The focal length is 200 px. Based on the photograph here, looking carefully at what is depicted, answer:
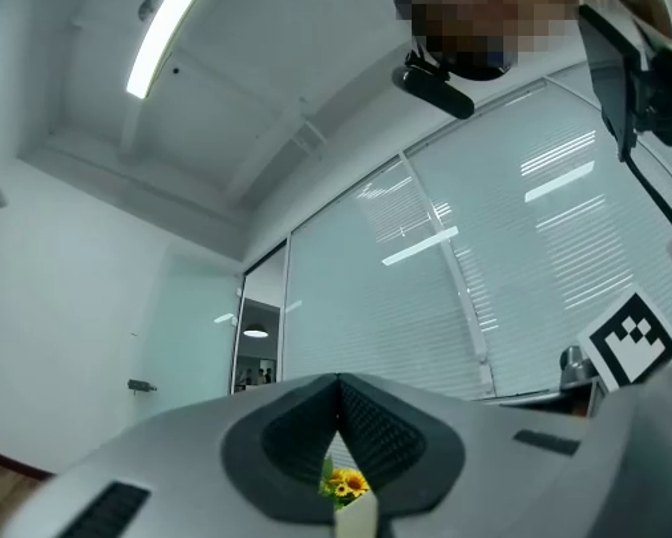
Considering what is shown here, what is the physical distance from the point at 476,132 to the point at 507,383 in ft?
3.670

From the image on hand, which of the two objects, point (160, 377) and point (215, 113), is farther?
point (215, 113)

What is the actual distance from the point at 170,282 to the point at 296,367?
53.36 inches

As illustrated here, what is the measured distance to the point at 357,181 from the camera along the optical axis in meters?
1.220

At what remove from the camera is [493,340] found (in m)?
0.508

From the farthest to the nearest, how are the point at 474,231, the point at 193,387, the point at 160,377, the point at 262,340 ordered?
1. the point at 262,340
2. the point at 193,387
3. the point at 160,377
4. the point at 474,231

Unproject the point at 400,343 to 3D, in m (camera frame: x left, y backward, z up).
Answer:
(-0.245, -0.712, -0.283)

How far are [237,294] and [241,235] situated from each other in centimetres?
72.6

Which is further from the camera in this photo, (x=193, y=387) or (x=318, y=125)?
(x=318, y=125)

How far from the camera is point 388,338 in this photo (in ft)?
2.474

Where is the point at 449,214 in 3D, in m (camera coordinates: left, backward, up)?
(-0.475, -0.762, 0.231)

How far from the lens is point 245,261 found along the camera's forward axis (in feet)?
6.750

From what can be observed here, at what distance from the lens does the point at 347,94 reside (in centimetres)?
151.5

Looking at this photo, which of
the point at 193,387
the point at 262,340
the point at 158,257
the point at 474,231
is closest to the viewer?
the point at 474,231

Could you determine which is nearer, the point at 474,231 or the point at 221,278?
the point at 474,231

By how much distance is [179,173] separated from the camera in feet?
6.050

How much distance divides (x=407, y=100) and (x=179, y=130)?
210.3 cm

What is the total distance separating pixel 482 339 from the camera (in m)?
0.529

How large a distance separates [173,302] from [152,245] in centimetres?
56.1

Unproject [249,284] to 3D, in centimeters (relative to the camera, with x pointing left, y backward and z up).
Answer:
(95.1, -208.0, -17.1)

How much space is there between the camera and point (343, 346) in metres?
0.882

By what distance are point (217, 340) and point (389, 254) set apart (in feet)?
5.349

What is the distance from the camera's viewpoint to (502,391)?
0.432 metres
